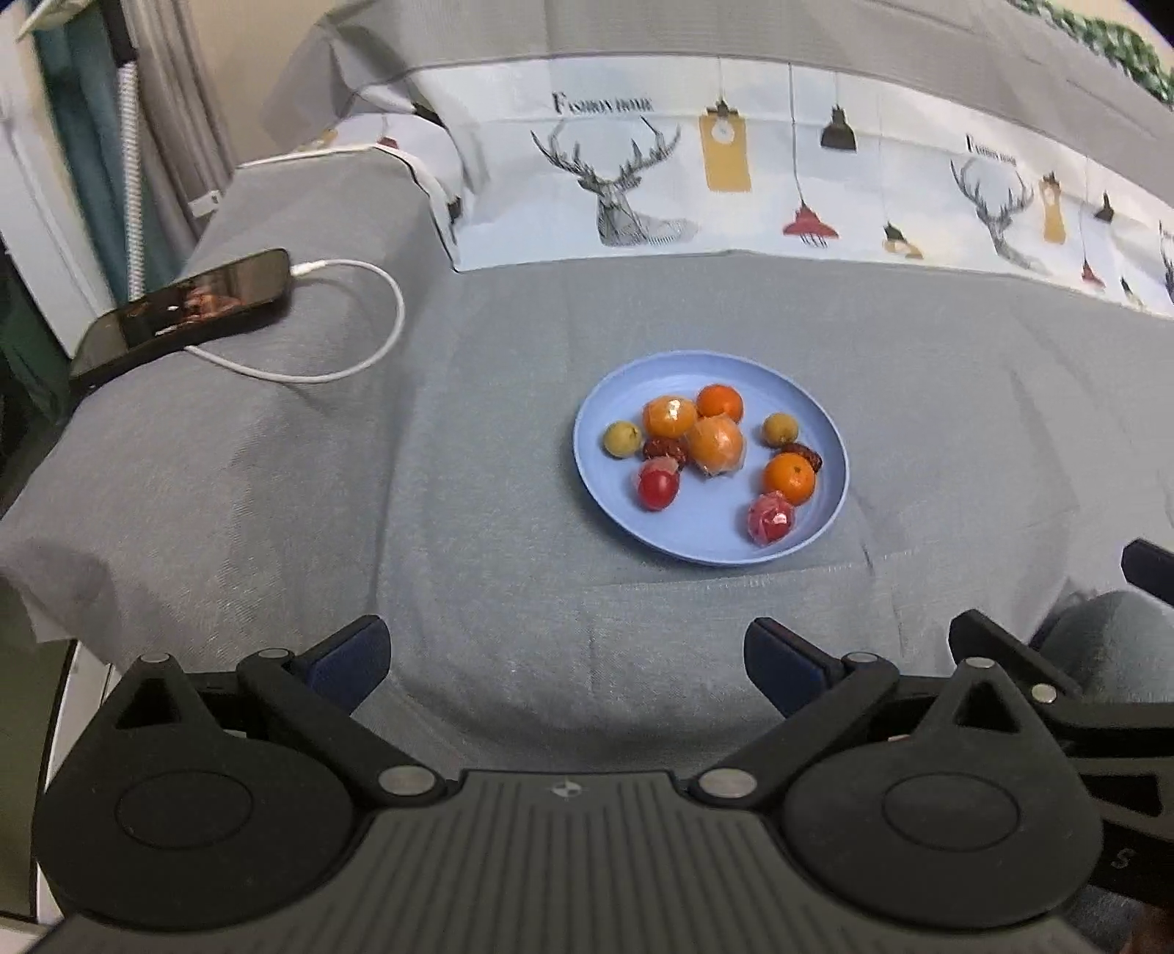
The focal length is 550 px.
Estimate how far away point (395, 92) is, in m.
0.537
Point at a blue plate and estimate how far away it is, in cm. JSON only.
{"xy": [829, 505], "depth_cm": 34.4}
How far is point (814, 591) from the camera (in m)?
0.324
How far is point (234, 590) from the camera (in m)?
0.204
